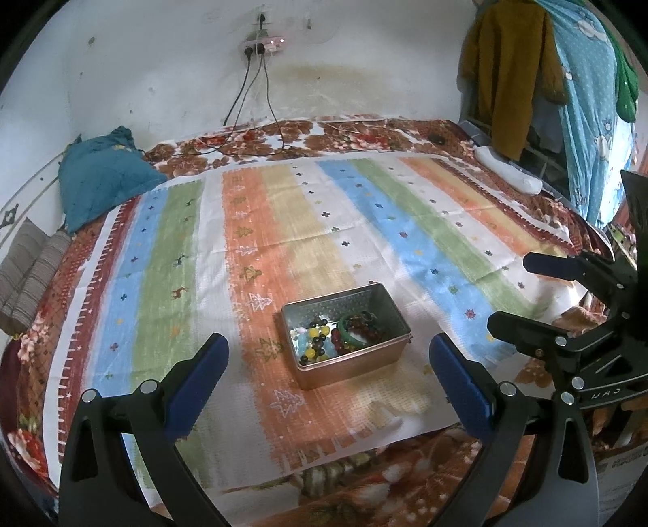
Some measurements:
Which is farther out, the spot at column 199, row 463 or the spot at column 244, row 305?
the spot at column 244, row 305

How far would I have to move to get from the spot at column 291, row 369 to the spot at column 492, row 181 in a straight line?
Somewhere around 1066 mm.

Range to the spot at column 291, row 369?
Approximately 301 mm.

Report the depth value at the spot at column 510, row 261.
Maybe 478 mm.

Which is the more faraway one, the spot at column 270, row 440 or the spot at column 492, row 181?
I'd go with the spot at column 492, row 181.

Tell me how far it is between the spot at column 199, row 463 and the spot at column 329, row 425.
About 164 mm, straight-line.

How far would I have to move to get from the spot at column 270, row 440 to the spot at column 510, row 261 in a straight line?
Approximately 597 mm.

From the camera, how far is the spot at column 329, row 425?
Maybe 242 mm.

